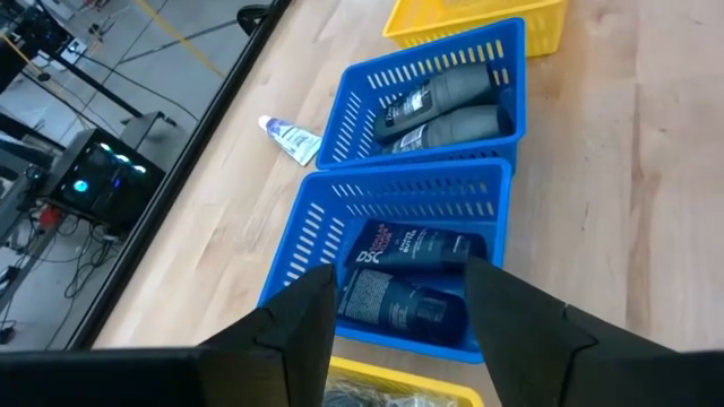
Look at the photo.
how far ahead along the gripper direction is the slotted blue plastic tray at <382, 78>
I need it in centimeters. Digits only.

24.6

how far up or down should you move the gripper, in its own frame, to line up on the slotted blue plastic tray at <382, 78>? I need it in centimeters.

5.2 up

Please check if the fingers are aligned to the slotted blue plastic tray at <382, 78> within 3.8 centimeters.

No.

